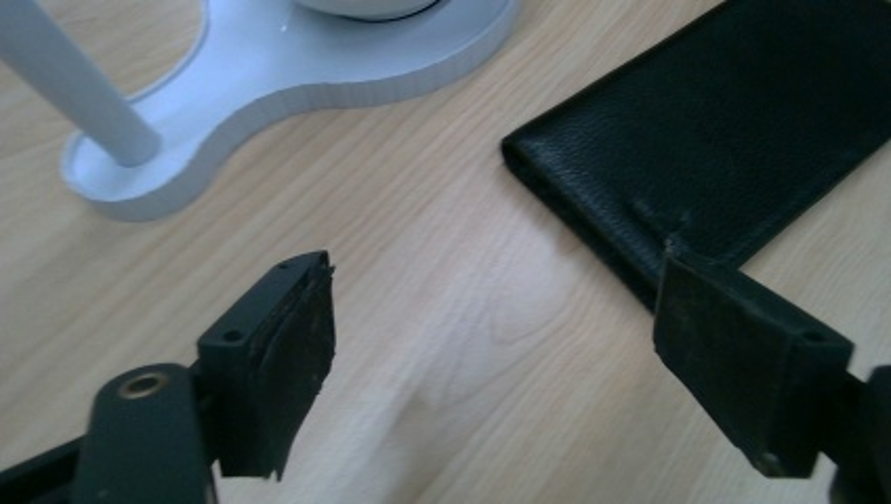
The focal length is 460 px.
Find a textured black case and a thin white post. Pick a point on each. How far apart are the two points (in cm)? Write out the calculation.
Textured black case: pixel (686, 156), depth ~ 17.5 cm
Thin white post: pixel (38, 51), depth ~ 14.4 cm
Offset across the image ~ 22.3 cm
Depth offset = 17.5 - 14.4 = 3.1 cm
Distance = sqrt(offset across the image**2 + depth offset**2) = sqrt(22.3**2 + 3.1**2) = 22.5 cm
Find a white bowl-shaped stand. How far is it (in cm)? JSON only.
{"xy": [282, 59], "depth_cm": 21.2}
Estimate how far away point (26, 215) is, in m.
0.194
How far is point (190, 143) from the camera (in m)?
0.191
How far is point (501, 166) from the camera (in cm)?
19.5
